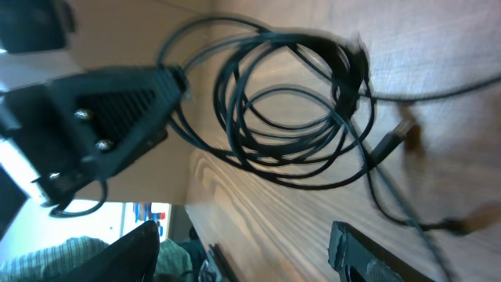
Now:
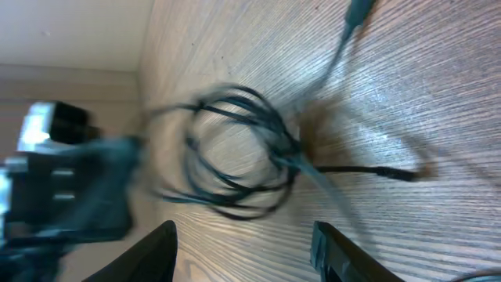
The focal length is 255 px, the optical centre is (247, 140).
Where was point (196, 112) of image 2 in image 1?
[271, 47]
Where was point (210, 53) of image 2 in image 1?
out of view
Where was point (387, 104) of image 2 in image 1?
out of view
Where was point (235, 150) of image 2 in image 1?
[303, 99]
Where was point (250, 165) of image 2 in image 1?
[315, 119]
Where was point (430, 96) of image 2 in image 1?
out of view
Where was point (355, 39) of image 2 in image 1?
out of view
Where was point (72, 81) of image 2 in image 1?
out of view
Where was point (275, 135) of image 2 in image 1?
[357, 98]
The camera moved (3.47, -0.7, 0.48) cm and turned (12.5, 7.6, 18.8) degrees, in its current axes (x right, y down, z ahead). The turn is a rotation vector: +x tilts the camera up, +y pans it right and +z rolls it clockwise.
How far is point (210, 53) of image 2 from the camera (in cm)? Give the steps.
Match in image 1: out of view, so can't triangulate
Depth ≈ 36.2 cm
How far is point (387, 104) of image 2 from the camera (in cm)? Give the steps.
Match in image 1: out of view, so can't triangulate
Depth ≈ 15.5 cm
